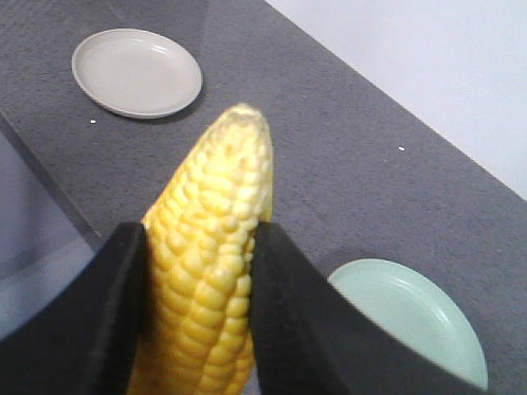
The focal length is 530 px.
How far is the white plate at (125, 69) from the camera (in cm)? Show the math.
Real size ~ 19.5 cm
Endpoints: (74, 53), (198, 94)
Apparent size = sqrt((198 - 74)**2 + (94 - 53)**2) = 131 px
Distance from the camera = focal length * real size / apparent size = 530 * 19.5 / 131 = 78.9 cm
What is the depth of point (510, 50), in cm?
77.3
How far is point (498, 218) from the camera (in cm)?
79.1
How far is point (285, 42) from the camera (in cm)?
98.5
